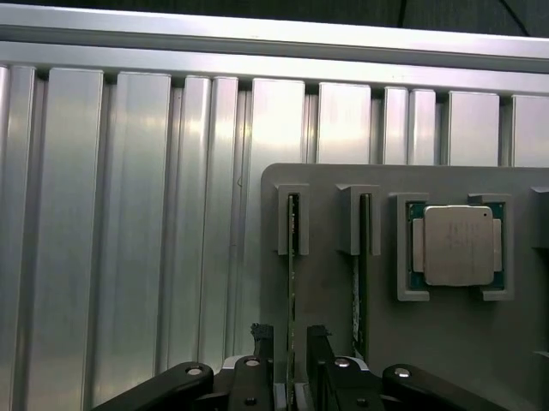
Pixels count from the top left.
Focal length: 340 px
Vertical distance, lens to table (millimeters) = 197
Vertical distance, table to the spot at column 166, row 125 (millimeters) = 0
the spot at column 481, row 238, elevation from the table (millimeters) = 21
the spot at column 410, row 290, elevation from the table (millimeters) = 17
